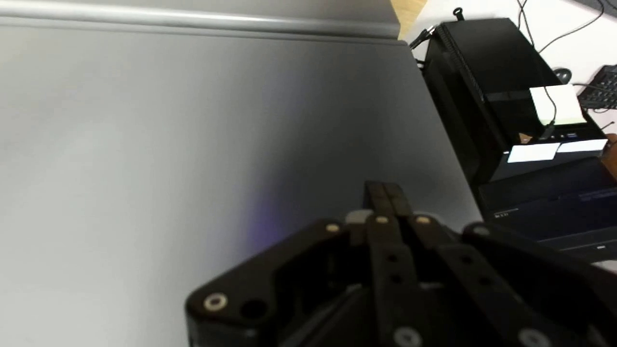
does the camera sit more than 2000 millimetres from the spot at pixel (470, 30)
No
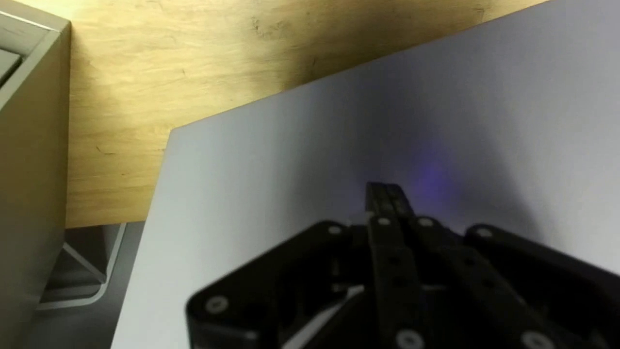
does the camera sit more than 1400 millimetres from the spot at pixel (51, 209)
No
